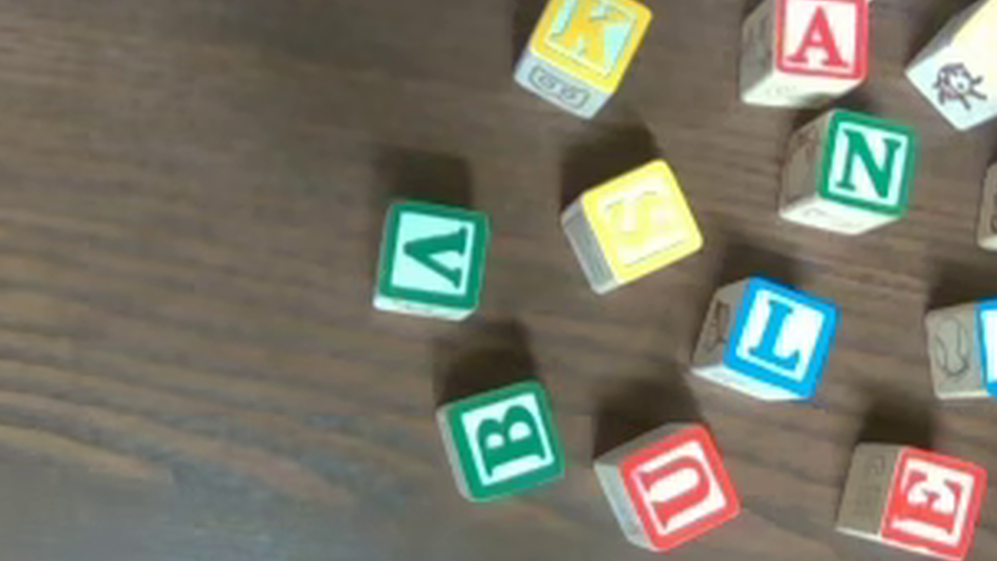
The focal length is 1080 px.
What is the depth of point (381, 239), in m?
0.35
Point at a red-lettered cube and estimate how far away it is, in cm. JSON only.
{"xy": [665, 476], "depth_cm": 32.4}
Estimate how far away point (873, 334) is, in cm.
36.3
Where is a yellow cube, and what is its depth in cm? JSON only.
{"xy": [628, 222], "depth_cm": 32.7}
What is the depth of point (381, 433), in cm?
34.8
